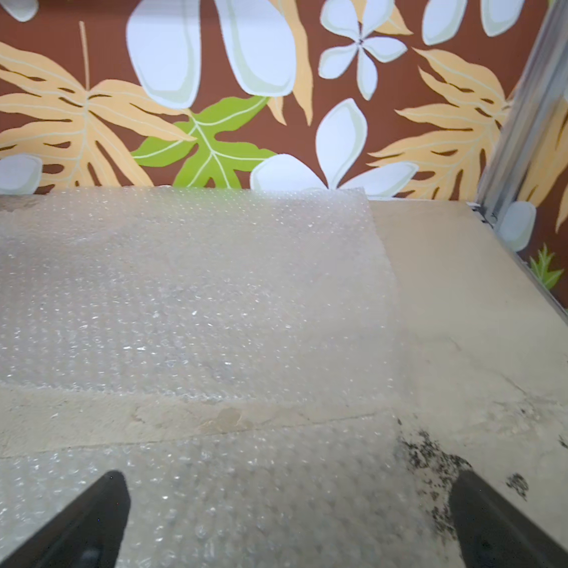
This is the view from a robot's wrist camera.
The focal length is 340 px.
Q1. How far off is the bubble wrap at x=207, y=294 from the hand's fingertips? Answer in mm. A rough figure will do.
A1. Distance is 227 millimetres.

